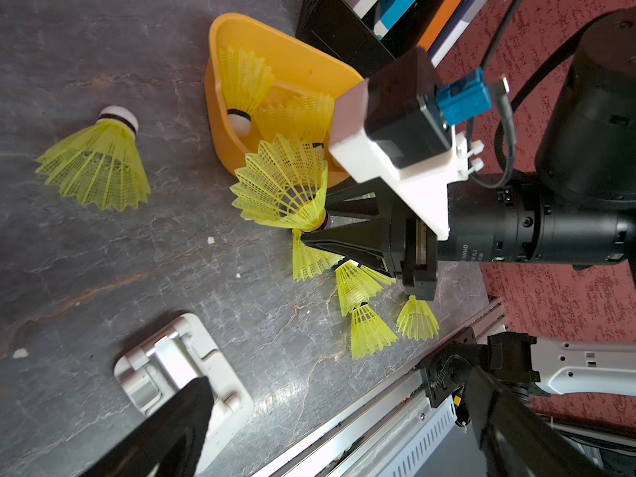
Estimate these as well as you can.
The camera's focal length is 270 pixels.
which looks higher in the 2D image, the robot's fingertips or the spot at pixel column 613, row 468 The robot's fingertips
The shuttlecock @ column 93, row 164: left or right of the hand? Left
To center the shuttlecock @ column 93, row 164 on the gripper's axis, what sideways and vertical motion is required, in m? Left by 0.206 metres; up by 0.038 metres
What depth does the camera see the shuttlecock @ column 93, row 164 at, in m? 0.223 metres
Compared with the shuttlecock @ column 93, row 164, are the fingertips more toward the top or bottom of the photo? Bottom
